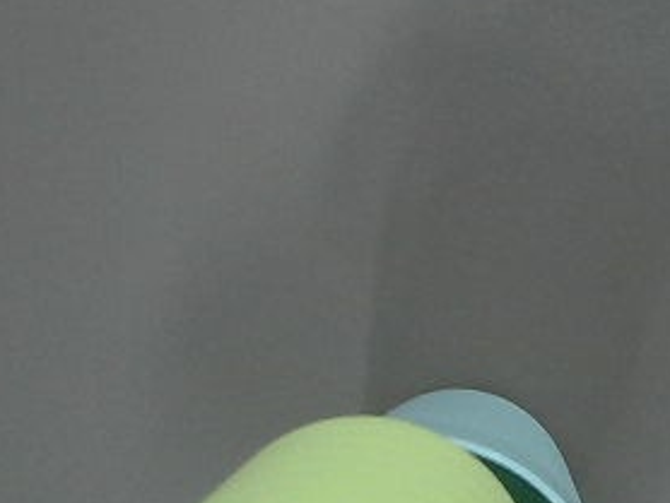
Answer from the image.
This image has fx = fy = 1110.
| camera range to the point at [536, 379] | 29 centimeters |
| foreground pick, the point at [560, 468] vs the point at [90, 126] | the point at [560, 468] |
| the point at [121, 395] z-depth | 32 centimeters |
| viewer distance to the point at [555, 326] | 29 centimeters |
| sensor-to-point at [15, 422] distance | 32 centimeters |
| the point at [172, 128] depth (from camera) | 30 centimeters |
